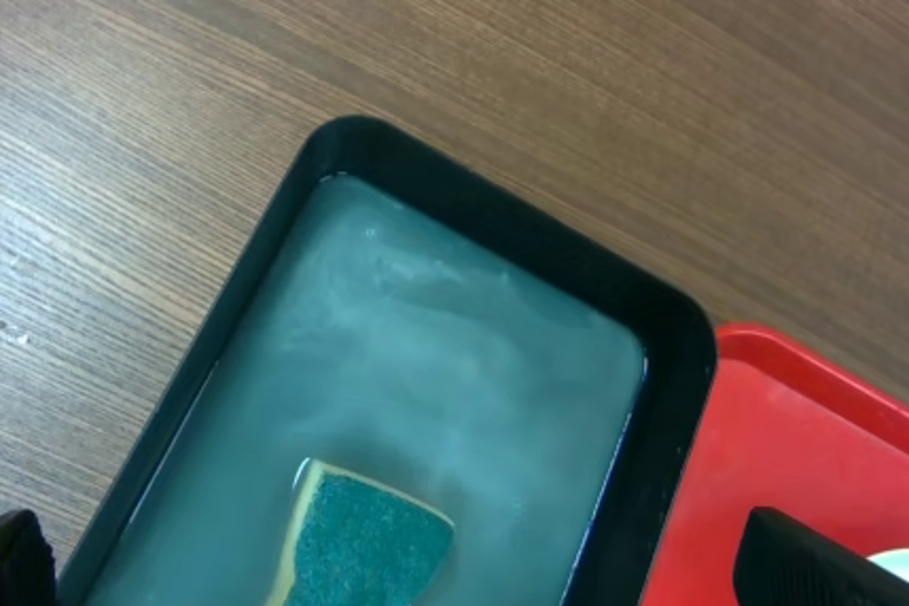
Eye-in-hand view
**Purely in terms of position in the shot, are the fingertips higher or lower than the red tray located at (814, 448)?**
lower

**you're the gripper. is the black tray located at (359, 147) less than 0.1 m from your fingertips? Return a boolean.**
false

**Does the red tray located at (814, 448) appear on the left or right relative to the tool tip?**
right

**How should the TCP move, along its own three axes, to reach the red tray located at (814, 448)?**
7.9 in to the right, then 5.2 in down, then 7.6 in forward

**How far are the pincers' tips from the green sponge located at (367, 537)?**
6.1 in

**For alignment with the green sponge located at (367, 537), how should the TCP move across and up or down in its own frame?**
0.4 in to the left, then 4.3 in down

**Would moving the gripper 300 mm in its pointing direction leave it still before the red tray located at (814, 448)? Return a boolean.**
false

